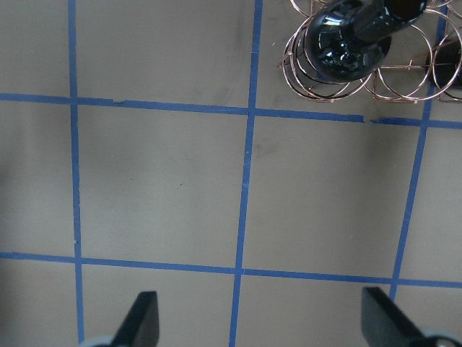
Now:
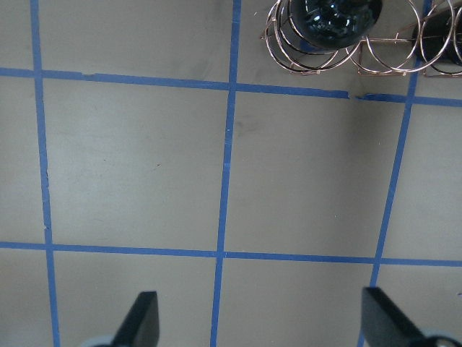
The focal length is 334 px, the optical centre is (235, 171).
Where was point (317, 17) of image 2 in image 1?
[330, 53]
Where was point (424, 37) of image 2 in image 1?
[437, 65]
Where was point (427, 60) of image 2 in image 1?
[440, 87]
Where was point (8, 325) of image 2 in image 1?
[37, 334]
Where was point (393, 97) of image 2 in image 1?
[407, 121]
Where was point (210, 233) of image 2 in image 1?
[229, 251]
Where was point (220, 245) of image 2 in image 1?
[238, 262]
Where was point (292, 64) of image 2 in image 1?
[307, 93]
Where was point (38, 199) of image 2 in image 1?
[70, 216]
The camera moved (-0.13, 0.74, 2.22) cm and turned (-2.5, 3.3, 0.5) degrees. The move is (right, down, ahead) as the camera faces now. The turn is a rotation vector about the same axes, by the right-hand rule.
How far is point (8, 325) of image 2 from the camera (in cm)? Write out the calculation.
In image 1: (37, 334)
Lens distortion: small
Without the rotation = (37, 334) rotated by (2.5, -3.3, -0.5) degrees = (16, 324)
Shift in x = 16 - 8 = 8 px, too small to triangulate
Depth ≈ 50.5 cm
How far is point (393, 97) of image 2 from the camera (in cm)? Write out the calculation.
In image 1: (407, 121)
Lens distortion: small
Without the rotation = (407, 121) rotated by (2.5, -3.3, -0.5) degrees = (384, 106)
Shift in x = 384 - 393 = -9 px, too small to triangulate
Depth ≈ 44.1 cm
